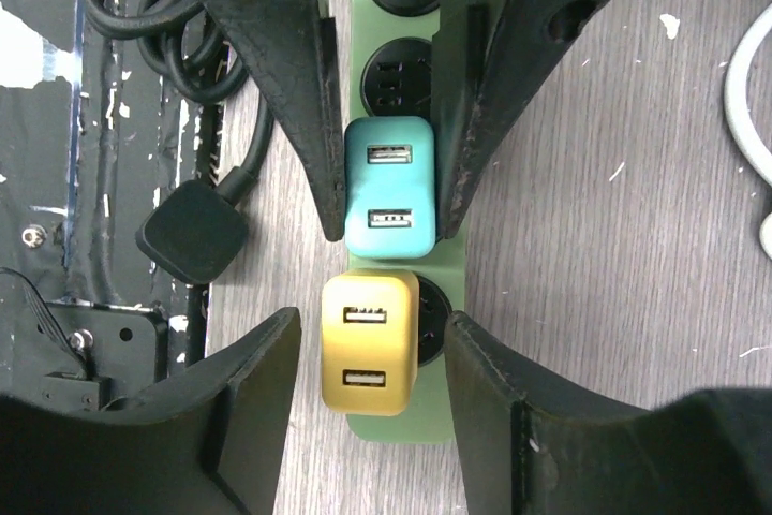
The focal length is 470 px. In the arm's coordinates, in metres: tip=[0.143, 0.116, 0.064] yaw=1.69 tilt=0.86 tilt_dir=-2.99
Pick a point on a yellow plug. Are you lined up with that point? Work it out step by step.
Yellow plug: at (369, 297)
Where the gripper would land if lowered straight down: (368, 319)
Error right in the image ~ 0.001 m
Error up in the image ~ 0.009 m
Image right, in the arm's axes = (cos(yaw), sin(yaw)) = (cos(1.69), sin(1.69)) = (-0.119, 0.993)
Image up, in the arm's axes = (-sin(yaw), cos(yaw)) = (-0.993, -0.119)
Move = error right * image right + error up * image up = 0.001 * (-0.119, 0.993) + 0.009 * (-0.993, -0.119) = (-0.009, 0.000) m
Target = tip + move = (0.143, 0.116) + (-0.009, 0.000) = (0.134, 0.116) m
Length of the move = sqrt((-0.009)**2 + 0.000**2) = 0.009 m
Lined up (within 0.02 m)? 0.009 < 0.02, so yes
